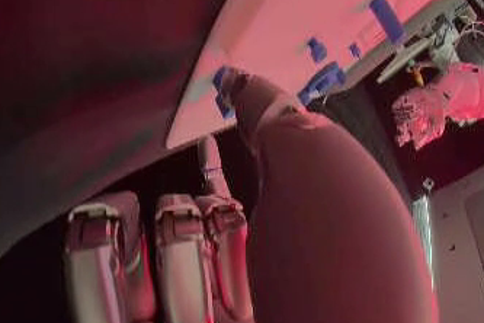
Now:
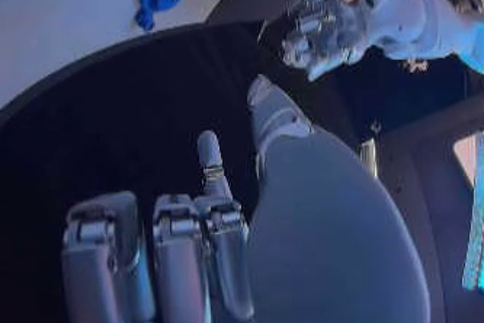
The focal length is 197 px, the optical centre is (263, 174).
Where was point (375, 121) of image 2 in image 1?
[427, 178]
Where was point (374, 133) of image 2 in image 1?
[426, 190]
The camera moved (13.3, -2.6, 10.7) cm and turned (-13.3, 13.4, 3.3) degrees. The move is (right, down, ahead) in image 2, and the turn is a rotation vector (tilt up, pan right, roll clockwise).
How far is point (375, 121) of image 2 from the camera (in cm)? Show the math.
Match in image 1: (427, 178)
Lens distortion: too large to triangulate
Depth ~ 240.6 cm
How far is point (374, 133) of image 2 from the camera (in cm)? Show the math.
Match in image 1: (426, 190)
Lens distortion: too large to triangulate
Depth ~ 248.0 cm
